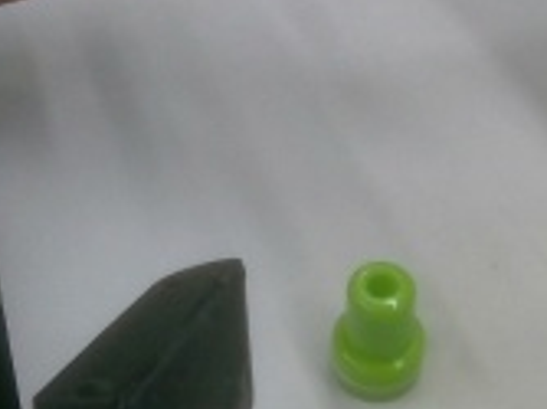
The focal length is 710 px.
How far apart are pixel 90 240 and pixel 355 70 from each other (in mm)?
124

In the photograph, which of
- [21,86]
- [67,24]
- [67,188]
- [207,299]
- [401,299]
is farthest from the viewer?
[67,24]

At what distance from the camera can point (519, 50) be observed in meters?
0.299

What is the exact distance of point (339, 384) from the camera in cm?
20.1

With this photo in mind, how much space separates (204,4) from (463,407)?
0.216 metres

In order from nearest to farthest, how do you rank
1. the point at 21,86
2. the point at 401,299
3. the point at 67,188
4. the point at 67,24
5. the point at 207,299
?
the point at 207,299 → the point at 401,299 → the point at 67,188 → the point at 21,86 → the point at 67,24

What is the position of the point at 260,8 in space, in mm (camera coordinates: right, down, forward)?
(-4, -86, 328)

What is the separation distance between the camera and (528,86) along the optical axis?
0.283 m

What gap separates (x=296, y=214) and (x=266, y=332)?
1.85 inches

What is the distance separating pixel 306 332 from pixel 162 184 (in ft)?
0.258

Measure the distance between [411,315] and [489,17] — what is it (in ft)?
0.624

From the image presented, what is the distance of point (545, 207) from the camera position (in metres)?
0.239

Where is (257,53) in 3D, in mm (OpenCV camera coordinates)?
(-5, -62, 306)

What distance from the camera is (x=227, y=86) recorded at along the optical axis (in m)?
0.293

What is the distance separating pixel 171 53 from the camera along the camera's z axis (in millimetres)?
309

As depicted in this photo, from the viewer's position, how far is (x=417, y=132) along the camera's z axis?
26.9cm

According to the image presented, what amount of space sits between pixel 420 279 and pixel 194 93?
0.122m

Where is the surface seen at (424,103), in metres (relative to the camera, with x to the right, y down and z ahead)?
(0.060, -0.040, 0.280)

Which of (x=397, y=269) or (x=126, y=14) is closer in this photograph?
(x=397, y=269)

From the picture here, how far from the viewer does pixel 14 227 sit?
0.824 feet

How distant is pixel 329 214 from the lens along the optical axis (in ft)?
0.802

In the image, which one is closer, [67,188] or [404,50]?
[67,188]

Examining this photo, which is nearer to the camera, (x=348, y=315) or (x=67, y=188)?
(x=348, y=315)
